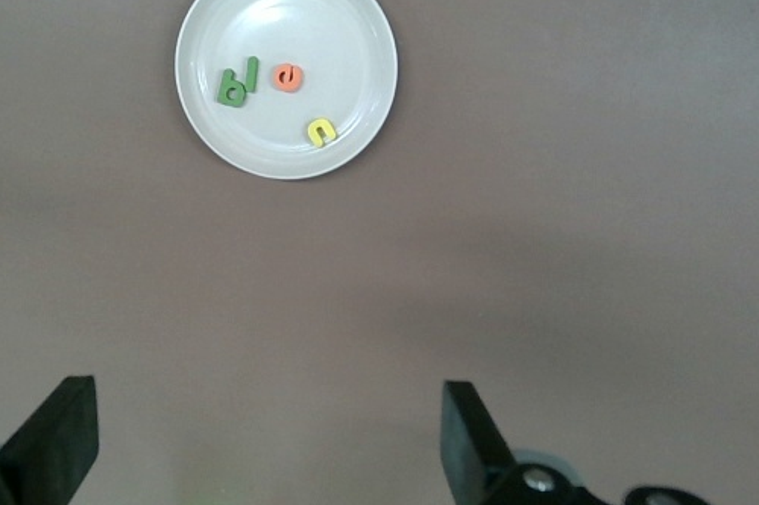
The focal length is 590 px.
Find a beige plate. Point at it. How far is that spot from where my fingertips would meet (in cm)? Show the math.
Where the fingertips would meet: at (274, 393), depth ~ 16.4 cm
Beige plate: at (280, 5), depth ~ 53.1 cm
Forward = object depth - fingertip depth = 53.1 - 16.4 = 36.7 cm
Right of the fingertips ~ -2.0 cm
Down from the fingertips ~ -21.8 cm
Distance = sqrt(forward**2 + right**2 + down**2) = sqrt(36.7**2 + (-2.0)**2 + (-21.8)**2) = 42.7 cm
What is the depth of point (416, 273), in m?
0.59
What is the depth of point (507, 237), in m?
0.58
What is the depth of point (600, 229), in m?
0.57
